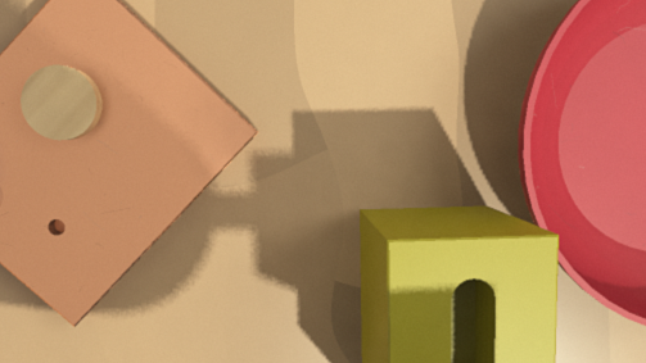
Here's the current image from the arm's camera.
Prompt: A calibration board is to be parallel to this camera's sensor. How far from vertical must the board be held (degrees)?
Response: 85 deg

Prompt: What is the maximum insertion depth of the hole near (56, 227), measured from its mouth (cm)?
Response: 0.7 cm

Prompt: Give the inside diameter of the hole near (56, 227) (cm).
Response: 0.5 cm

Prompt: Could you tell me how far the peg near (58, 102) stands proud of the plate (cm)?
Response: 0.7 cm

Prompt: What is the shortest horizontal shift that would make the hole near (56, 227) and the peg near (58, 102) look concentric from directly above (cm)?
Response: 3.7 cm

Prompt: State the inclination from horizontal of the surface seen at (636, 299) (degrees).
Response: 61 deg

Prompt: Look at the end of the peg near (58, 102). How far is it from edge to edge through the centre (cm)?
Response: 2.1 cm

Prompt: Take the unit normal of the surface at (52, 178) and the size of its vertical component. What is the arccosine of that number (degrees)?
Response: 0 deg

